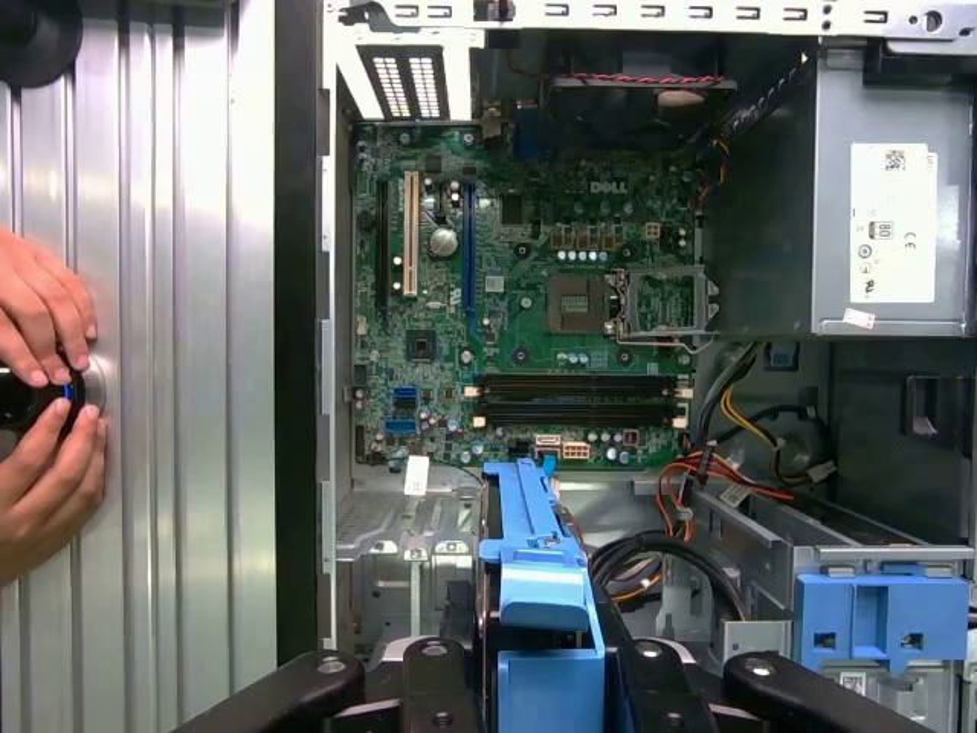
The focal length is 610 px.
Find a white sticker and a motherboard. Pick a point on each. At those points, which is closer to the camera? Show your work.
White sticker: pixel (893, 176), depth ≈ 29.3 cm
Motherboard: pixel (530, 297), depth ≈ 43.3 cm
Depths: 29.3 < 43.3
Answer: white sticker
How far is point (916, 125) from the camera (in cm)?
29.2
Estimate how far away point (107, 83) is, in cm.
43.9
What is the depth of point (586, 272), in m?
0.432
